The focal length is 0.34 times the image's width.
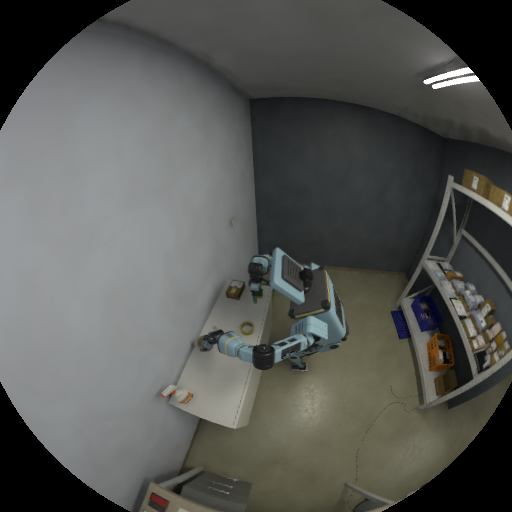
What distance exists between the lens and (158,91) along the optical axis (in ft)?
1.463

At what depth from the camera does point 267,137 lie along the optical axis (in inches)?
75.13

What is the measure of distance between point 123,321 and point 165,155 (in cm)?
77.9

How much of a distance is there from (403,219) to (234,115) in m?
2.799

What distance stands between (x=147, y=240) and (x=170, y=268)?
0.227 metres

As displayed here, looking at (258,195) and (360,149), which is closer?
(360,149)

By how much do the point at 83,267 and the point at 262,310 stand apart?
4.015 feet

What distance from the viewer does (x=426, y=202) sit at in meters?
1.688

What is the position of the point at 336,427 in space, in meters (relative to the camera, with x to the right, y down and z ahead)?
(0.782, 1.667, 0.930)

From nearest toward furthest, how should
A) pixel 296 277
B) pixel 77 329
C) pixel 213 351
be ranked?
pixel 77 329
pixel 296 277
pixel 213 351

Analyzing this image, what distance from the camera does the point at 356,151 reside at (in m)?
1.710

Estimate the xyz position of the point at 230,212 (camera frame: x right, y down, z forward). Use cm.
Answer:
(-24.4, -41.7, 159.8)

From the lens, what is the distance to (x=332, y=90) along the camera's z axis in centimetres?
108.8

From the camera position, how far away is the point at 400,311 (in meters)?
1.903

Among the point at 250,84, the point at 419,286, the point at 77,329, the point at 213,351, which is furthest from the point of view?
the point at 419,286

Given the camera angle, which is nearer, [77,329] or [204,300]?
[77,329]

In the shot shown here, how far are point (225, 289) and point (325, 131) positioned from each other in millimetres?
2249

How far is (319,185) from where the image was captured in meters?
2.137

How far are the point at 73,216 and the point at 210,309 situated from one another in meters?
1.207

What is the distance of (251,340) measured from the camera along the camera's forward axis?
3.667 ft

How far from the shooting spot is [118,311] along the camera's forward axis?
50.1 cm

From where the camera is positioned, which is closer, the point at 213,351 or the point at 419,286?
the point at 213,351

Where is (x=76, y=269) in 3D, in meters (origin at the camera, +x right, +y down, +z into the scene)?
(-0.565, 0.043, 0.326)
